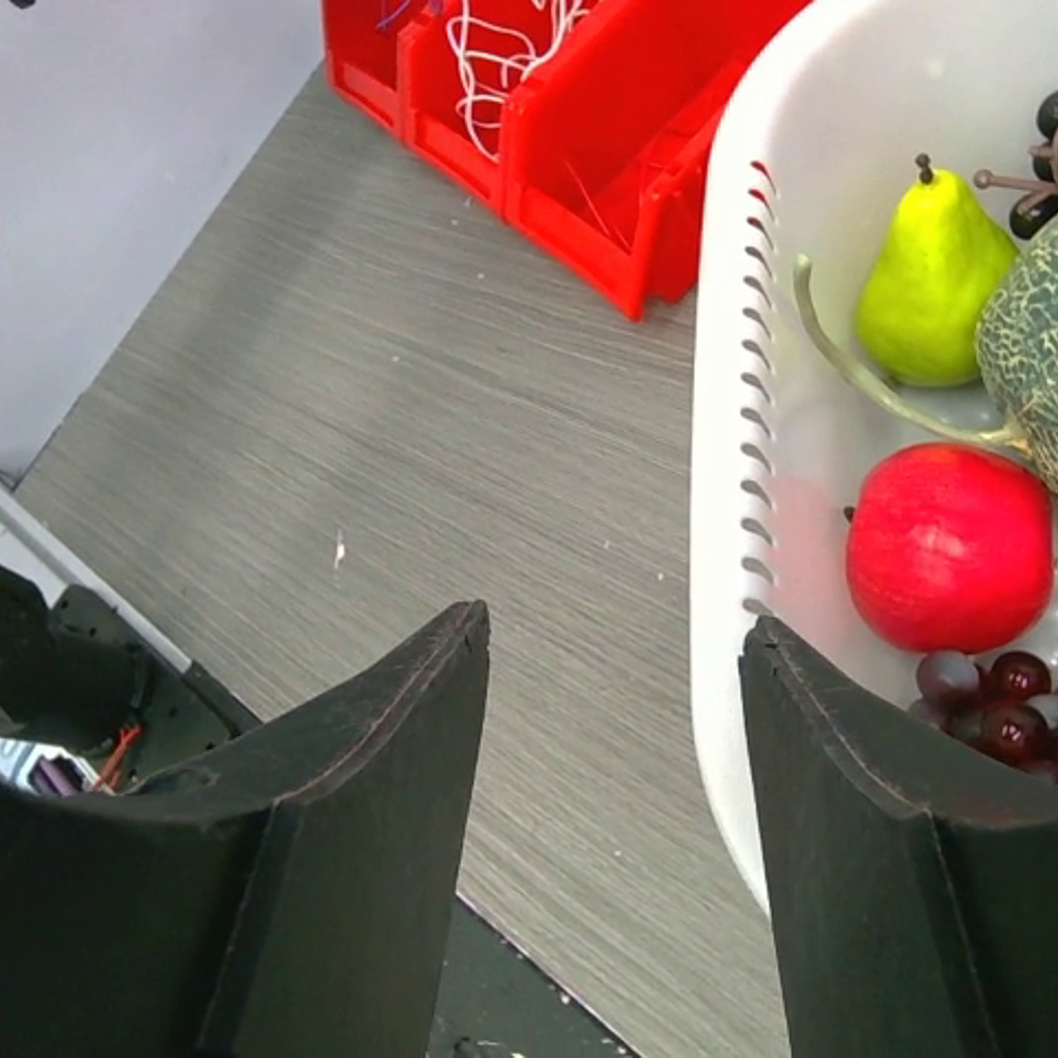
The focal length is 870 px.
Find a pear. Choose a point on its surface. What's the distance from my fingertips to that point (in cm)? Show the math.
Where the fingertips would meet: pixel (610, 632), depth ≈ 14.9 cm
Pear: pixel (944, 258), depth ≈ 31.9 cm
Forward = object depth - fingertip depth = 31.9 - 14.9 = 17.0 cm
Right of the fingertips ≈ 12.1 cm
Down from the fingertips ≈ -11.8 cm
Straight-line distance = sqrt(forward^2 + right^2 + down^2) = sqrt(17.0^2 + 12.1^2 + (-11.8)^2) = 24.0 cm
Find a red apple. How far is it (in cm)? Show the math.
Location: (948, 563)
Edge pixels: (847, 548), (1052, 548)
Apparent size = 1052 - 847 = 205 px
Physical size ≈ 6.6 cm
Depth = focal length * physical size / apparent size = 870 * 6.6 / 205 = 28.0 cm
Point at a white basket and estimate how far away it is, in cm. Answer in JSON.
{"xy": [871, 82], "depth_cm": 30.8}
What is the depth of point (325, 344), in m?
0.557
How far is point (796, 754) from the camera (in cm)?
10.3
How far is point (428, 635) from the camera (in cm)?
12.8
